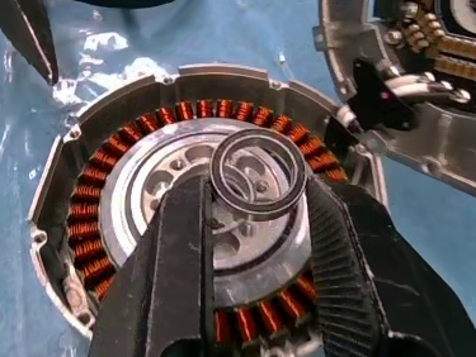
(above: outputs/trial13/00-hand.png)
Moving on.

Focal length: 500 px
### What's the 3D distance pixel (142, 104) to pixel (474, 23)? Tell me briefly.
Estimated: 9.3 cm.

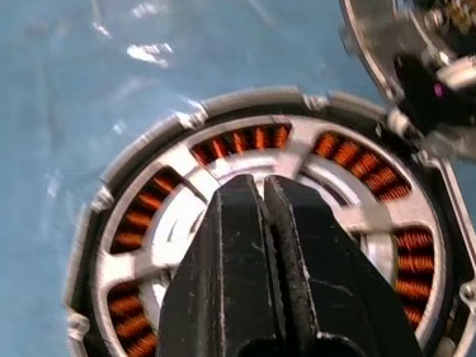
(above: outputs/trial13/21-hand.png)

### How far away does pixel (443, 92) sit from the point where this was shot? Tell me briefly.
Around 11.1 cm.

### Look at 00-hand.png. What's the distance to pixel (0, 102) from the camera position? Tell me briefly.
Its depth is about 18.5 cm.

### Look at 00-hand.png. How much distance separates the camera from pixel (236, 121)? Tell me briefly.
Depth: 15.1 cm.

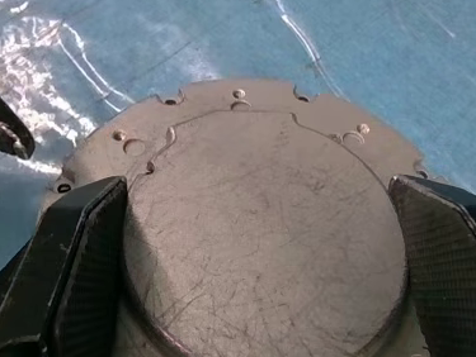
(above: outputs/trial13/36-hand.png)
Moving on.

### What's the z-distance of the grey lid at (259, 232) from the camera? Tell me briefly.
It's 9.4 cm away.

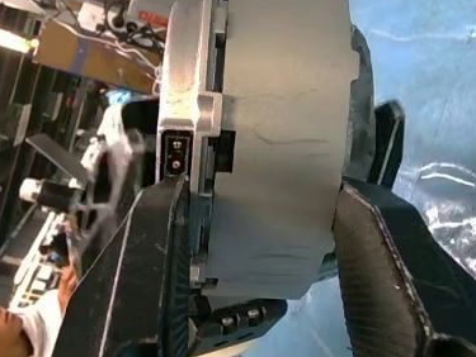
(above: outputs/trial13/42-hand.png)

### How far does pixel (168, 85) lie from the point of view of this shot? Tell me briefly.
Looks like 10.1 cm.

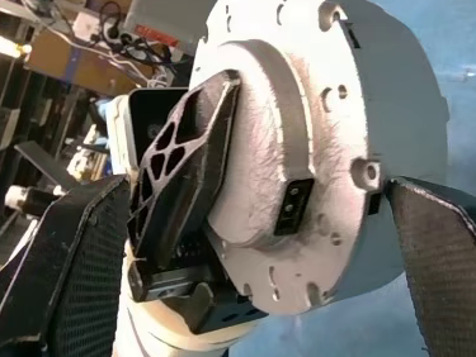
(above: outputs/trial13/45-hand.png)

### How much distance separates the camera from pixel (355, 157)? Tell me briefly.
Roughly 9.9 cm.

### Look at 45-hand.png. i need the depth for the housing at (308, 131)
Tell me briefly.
Depth: 10.9 cm.

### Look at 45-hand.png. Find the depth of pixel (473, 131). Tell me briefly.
Roughly 21.9 cm from the viewpoint.

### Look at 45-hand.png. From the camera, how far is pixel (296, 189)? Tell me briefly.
That's 10.9 cm.

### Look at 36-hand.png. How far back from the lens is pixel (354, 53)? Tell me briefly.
16.0 cm from the camera.

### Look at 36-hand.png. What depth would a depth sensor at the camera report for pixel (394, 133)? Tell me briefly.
Somewhere near 11.6 cm.

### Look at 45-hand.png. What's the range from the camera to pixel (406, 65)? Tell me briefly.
Roughly 10.6 cm.

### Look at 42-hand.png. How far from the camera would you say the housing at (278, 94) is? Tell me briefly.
The depth is 9.5 cm.

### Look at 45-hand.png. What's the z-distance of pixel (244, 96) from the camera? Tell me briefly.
Roughly 11.8 cm from the viewpoint.

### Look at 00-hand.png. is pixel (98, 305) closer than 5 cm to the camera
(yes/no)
no

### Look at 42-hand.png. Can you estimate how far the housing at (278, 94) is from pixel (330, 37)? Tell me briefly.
Estimated: 1.6 cm.

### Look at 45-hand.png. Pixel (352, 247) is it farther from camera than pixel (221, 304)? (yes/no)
no

